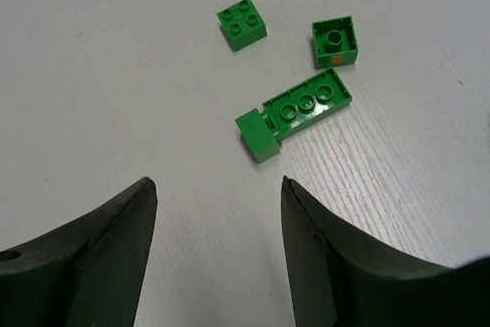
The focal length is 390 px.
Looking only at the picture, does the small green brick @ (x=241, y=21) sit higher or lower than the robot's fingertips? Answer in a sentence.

In the picture, the small green brick @ (x=241, y=21) appears higher than the robot's fingertips.

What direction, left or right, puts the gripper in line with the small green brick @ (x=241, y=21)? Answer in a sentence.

It's right for the small green brick @ (x=241, y=21).

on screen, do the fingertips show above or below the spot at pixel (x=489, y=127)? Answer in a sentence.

In the 2D image, the fingertips are below the spot at pixel (x=489, y=127).

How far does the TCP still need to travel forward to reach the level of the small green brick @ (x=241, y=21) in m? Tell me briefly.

Approximately 0.207 metres.

